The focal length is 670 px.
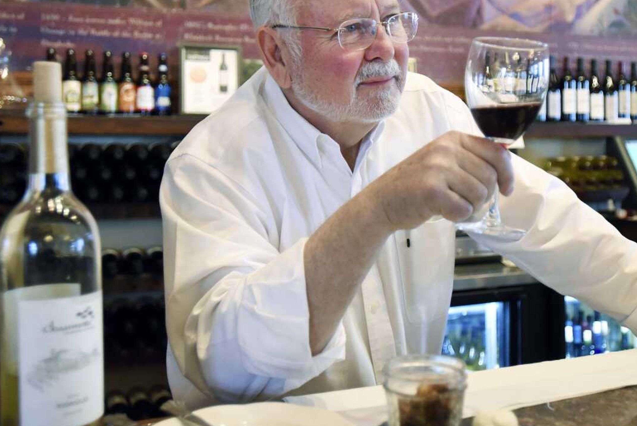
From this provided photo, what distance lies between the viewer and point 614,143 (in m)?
3.80

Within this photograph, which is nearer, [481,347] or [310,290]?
[310,290]

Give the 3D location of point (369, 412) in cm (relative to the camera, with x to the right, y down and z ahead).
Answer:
(8, 30, 102)

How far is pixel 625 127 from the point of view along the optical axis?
3.75 m

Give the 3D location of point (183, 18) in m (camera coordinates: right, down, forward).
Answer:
(-0.68, -0.98, 3.41)

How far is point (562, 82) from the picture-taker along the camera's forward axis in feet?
13.0

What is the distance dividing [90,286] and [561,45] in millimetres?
3904

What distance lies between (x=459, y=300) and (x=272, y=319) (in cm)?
194

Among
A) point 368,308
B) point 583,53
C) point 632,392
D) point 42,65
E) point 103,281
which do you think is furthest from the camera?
point 583,53

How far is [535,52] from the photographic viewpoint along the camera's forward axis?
1.01m

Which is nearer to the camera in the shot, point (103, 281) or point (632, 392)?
point (632, 392)

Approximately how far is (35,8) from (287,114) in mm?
2013

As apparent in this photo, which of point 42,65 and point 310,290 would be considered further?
point 310,290

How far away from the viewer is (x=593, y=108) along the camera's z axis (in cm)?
389

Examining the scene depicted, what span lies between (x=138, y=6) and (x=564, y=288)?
99.8 inches

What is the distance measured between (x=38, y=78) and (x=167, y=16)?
110 inches

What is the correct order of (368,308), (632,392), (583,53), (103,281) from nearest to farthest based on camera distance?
(632,392), (368,308), (103,281), (583,53)

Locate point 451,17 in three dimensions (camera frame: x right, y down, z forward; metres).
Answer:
(0.79, -1.15, 3.88)

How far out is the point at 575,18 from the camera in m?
4.12

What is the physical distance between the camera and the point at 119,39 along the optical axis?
10.9 feet

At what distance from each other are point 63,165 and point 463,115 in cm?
145

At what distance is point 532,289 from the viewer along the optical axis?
3.09m

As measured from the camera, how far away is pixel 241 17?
3.49 m
